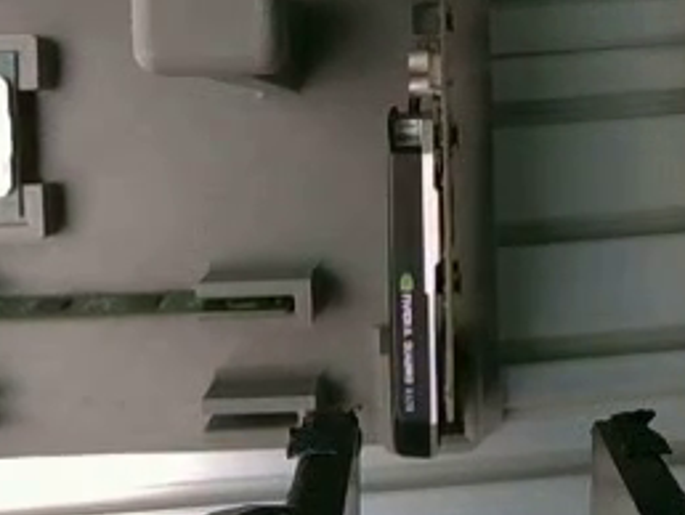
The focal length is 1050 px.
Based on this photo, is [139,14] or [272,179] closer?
[139,14]

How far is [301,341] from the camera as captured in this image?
35.1cm

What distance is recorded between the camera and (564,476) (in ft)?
1.17

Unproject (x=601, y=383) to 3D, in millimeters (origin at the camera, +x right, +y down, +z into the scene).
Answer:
(87, 42, 351)

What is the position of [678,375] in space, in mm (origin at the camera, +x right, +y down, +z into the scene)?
(112, 39, 349)

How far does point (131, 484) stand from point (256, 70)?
0.21 meters

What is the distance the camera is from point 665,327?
0.35 m

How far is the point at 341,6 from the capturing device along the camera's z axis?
1.101 feet

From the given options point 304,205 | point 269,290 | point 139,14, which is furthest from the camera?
point 304,205

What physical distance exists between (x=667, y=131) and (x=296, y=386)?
147mm

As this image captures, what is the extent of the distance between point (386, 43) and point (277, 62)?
13.7 cm

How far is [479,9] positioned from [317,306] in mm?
110

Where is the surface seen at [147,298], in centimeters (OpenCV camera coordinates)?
(-6.2, 1.2, 34.3)

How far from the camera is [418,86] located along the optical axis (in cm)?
26.6

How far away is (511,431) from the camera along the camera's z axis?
14.02 inches

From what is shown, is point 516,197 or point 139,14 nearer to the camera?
point 139,14

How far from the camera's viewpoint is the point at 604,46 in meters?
0.34

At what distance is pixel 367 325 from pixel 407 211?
8.9 centimetres

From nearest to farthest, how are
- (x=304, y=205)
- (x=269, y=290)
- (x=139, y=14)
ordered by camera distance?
(x=139, y=14), (x=269, y=290), (x=304, y=205)

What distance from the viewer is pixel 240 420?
338mm

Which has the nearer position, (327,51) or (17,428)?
(327,51)

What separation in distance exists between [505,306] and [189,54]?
0.590 feet

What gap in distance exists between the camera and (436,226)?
10.52 inches
